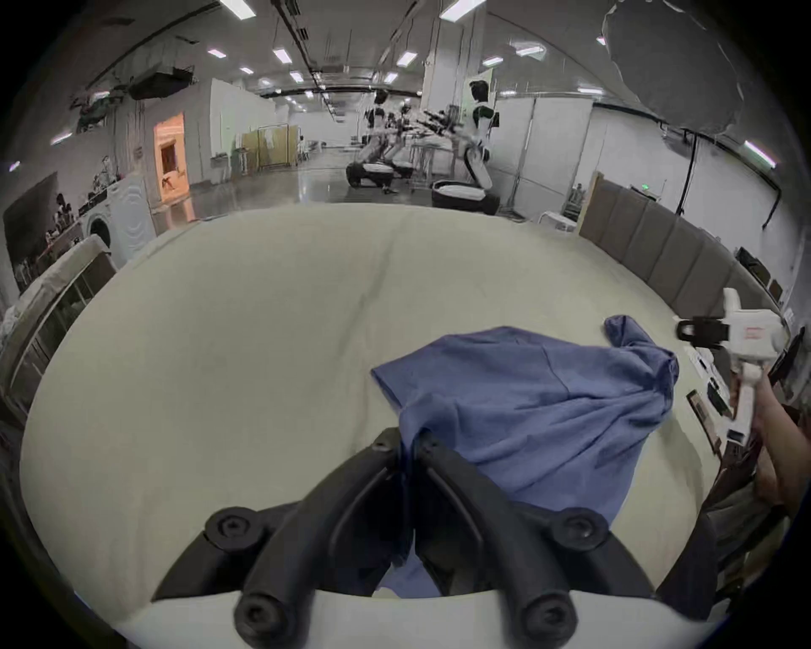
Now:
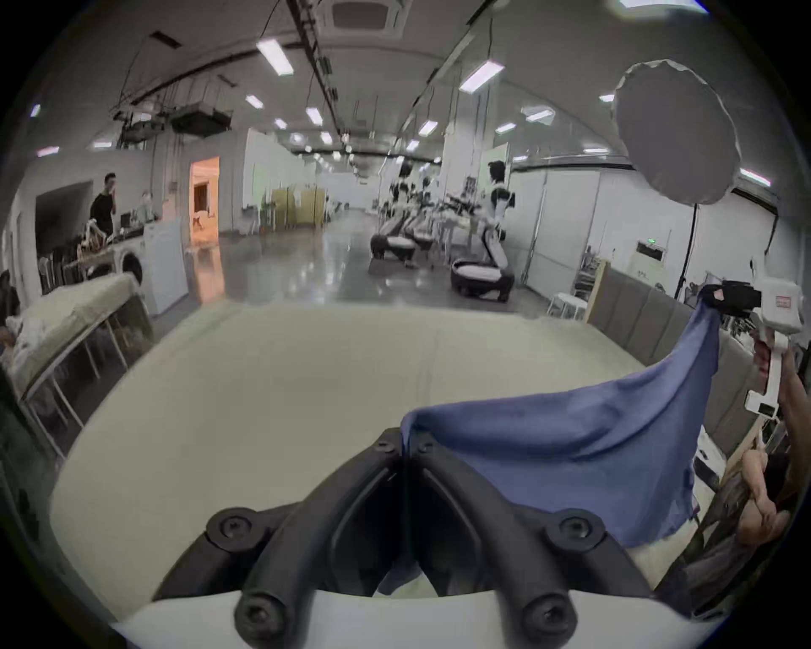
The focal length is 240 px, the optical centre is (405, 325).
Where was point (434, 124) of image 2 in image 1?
[413, 55]
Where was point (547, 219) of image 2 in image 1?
[534, 145]
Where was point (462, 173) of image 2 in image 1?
[444, 101]
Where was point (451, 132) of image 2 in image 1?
[432, 62]
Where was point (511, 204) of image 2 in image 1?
[495, 124]
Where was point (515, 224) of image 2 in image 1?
[500, 152]
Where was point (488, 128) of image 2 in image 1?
[472, 57]
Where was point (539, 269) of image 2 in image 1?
[526, 195]
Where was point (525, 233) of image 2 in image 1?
[511, 158]
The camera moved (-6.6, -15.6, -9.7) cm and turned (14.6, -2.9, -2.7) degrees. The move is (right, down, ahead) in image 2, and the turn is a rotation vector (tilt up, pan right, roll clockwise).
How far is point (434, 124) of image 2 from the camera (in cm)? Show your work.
In image 1: (413, 55)
Lens distortion: too large to triangulate
Depth by eye ≈ 506.8 cm
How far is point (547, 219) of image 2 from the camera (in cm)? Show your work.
In image 1: (534, 145)
Lens distortion: too large to triangulate
Depth by eye ≈ 272.0 cm
